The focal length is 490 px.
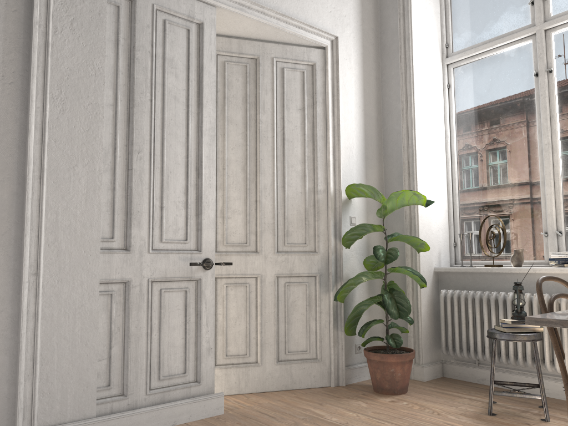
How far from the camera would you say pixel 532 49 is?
4064 mm

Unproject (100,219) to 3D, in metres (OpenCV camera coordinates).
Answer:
(-1.07, 0.01, 2.86)

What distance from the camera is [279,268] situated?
3.90 m

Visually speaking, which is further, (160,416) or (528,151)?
(528,151)

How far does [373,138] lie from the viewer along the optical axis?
14.7 feet

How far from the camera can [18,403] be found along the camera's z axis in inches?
97.3

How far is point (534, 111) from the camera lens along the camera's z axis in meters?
4.02

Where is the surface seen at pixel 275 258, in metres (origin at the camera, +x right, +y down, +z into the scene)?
(-0.07, 0.33, 3.90)

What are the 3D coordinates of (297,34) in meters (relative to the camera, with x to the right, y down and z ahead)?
(0.11, -1.47, 3.97)

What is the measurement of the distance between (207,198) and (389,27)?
2544 millimetres

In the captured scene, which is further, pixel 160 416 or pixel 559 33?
pixel 559 33

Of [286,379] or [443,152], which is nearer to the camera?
[286,379]

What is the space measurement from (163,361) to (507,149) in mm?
3233

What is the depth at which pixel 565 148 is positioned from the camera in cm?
383

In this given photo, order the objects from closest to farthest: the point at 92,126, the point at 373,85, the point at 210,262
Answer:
the point at 92,126 → the point at 210,262 → the point at 373,85

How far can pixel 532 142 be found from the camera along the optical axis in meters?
4.02

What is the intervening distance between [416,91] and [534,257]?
1714 mm

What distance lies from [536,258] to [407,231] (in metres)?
1.03

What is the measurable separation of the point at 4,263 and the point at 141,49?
5.01 ft

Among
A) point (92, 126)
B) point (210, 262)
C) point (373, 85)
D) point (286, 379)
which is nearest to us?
point (92, 126)

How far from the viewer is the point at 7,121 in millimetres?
2585

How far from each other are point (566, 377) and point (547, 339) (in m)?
1.53

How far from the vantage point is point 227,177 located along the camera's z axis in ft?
12.7
